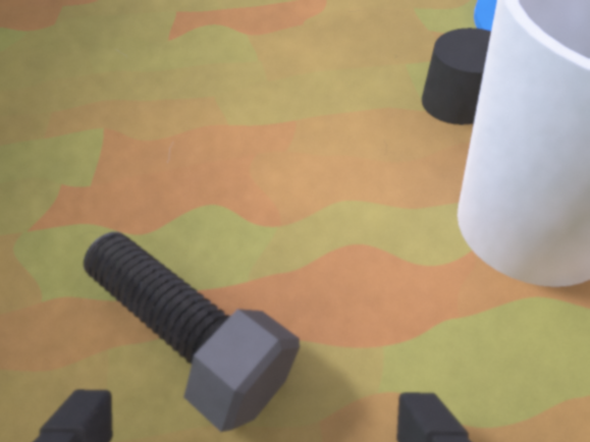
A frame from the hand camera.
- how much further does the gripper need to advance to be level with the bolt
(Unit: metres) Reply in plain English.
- The forward distance from the fingertips along the gripper's axis to the bolt is 0.013 m.
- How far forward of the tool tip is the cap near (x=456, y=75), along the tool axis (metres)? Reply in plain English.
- Along where the gripper points, the separation between its tips and the cap near (x=456, y=75) is 0.078 m.
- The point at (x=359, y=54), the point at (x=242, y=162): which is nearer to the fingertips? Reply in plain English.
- For the point at (x=359, y=54) versus the point at (x=242, y=162), the item nearer the tool tip is the point at (x=242, y=162).
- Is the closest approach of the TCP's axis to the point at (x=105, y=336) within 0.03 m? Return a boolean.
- False
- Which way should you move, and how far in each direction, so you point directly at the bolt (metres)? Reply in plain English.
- For a straight-on approach to the bolt, shift the end effector 0.021 m to the left and 0.024 m up.
